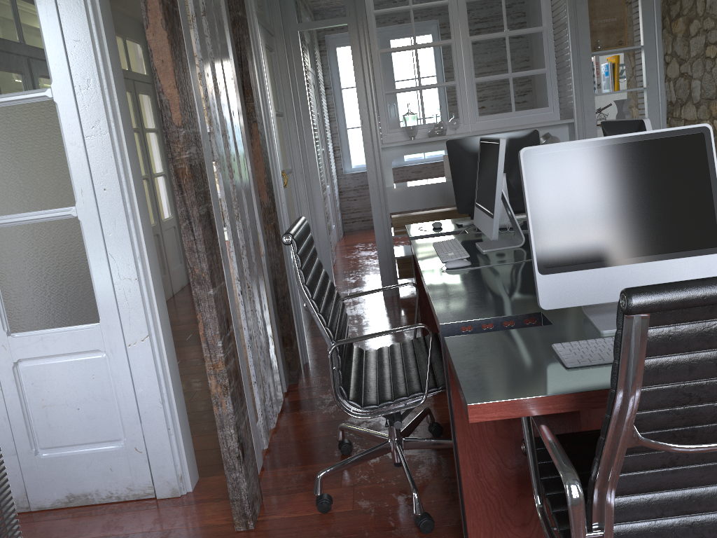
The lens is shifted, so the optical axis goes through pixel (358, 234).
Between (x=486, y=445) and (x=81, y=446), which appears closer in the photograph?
(x=486, y=445)

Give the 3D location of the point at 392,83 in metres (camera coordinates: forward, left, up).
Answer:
(5.07, -0.28, 1.24)

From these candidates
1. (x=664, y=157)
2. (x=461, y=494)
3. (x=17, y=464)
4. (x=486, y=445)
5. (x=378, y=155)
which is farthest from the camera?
(x=378, y=155)

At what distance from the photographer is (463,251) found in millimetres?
2694

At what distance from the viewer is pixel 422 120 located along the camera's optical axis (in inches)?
201

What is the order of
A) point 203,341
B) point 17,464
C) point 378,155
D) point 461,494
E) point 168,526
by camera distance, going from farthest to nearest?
point 378,155
point 17,464
point 168,526
point 203,341
point 461,494

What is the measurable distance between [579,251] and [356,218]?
7.16 meters

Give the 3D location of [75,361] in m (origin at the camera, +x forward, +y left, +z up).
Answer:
(2.39, 1.09, -0.49)

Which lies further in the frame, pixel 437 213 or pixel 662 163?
pixel 437 213

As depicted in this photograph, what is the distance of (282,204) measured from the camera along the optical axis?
359cm

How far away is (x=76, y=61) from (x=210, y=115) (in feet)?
1.69

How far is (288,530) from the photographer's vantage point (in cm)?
214

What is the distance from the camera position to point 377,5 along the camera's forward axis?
4978mm

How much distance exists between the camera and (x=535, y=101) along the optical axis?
5.07m

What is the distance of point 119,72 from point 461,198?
184 centimetres

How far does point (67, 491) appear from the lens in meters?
2.46

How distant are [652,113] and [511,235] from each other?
8.06ft

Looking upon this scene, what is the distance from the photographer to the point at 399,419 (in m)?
2.13

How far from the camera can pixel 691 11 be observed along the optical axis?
13.7 ft

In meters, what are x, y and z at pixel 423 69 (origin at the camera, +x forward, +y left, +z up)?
(5.05, -0.53, 1.35)

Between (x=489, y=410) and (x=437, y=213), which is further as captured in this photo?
(x=437, y=213)

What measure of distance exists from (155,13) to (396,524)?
1827mm

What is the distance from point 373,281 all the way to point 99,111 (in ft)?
11.9
